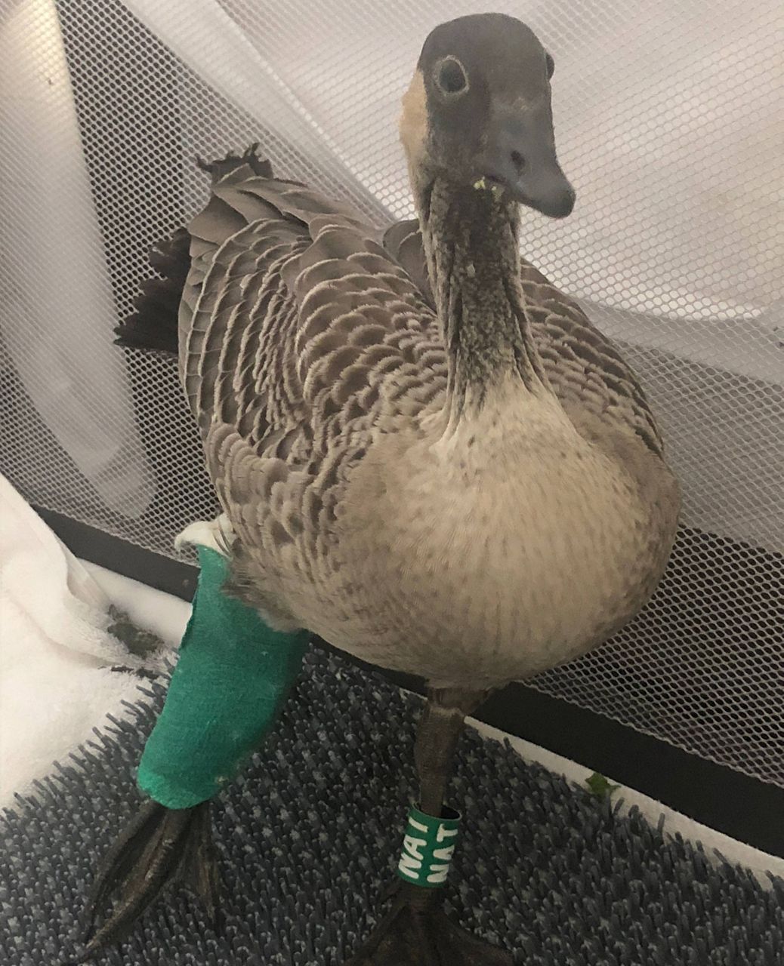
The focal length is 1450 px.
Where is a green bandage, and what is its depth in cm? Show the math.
Pixel: (217, 693)
Endpoints: (179, 807), (225, 561)
Size in pixels = sqrt((225 - 179)**2 + (807 - 561)**2) = 250 px
Actual size ~ 11.0 cm
Depth = focal length * actual size / size in pixels = 1450 * 11.0 / 250 = 63.8 cm
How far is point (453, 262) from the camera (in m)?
0.457
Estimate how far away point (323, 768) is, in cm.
71.5
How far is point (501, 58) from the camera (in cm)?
41.3
